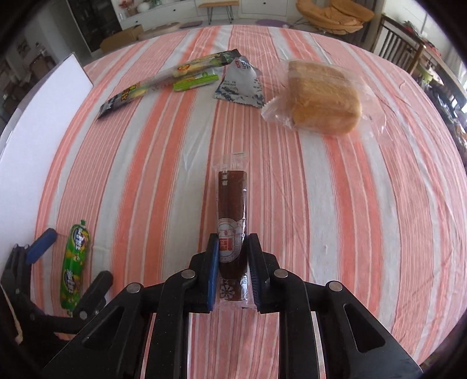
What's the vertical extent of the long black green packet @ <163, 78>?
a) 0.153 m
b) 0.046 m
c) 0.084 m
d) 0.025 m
d) 0.025 m

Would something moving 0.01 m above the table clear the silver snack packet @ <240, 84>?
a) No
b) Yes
a) No

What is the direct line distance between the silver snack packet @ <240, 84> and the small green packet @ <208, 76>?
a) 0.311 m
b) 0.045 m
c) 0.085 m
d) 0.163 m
b) 0.045 m

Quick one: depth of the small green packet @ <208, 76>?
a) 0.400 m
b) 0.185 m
b) 0.185 m

